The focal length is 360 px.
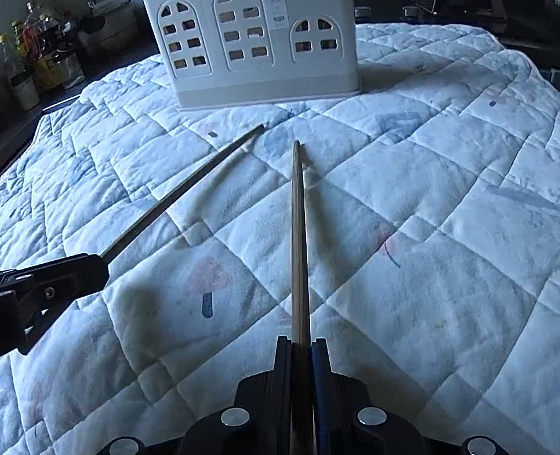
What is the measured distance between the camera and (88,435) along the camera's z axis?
4.88 inches

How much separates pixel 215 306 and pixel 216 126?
0.197m

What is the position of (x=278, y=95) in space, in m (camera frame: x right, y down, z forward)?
(-0.002, -0.126, 0.326)

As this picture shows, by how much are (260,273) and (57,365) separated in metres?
0.122

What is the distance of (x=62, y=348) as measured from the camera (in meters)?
0.160

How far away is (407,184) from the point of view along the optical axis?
20.8 cm

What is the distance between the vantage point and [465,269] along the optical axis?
155mm

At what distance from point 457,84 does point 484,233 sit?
22.0 centimetres

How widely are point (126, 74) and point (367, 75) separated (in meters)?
0.449

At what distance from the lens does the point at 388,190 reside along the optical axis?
0.207 m

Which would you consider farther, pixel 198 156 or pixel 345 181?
pixel 198 156

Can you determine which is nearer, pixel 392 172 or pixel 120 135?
pixel 392 172

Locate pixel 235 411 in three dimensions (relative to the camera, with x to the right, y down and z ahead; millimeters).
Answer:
(-11, 45, 79)

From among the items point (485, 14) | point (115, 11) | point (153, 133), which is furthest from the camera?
point (115, 11)

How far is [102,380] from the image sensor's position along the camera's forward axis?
0.472ft

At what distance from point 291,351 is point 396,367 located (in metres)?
0.046

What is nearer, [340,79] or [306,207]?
[306,207]

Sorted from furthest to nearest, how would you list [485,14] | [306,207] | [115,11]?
[115,11] > [485,14] > [306,207]

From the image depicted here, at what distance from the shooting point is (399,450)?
0.063 m

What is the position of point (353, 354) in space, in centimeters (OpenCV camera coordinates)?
(3.0, 5.1, 13.6)

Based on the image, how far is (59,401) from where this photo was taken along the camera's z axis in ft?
0.449

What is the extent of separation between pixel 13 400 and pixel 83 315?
6.9 centimetres

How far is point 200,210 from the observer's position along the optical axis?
0.223 m
